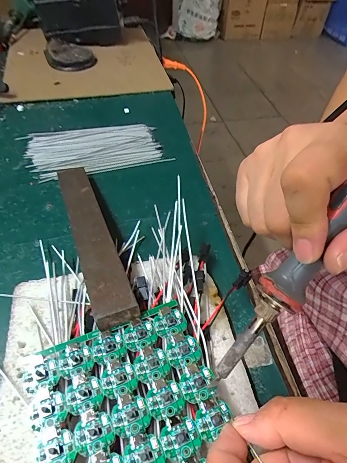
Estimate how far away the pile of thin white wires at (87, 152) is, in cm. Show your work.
Edge pixels: (25, 159), (158, 142)
Physical size ~ 16.6 cm
Size in pixels = sqrt((158 - 25)**2 + (159 - 142)**2) = 134 px
Focal length ~ 310 px
Distance = focal length * physical size / size in pixels = 310 * 16.6 / 134 = 38.4 cm
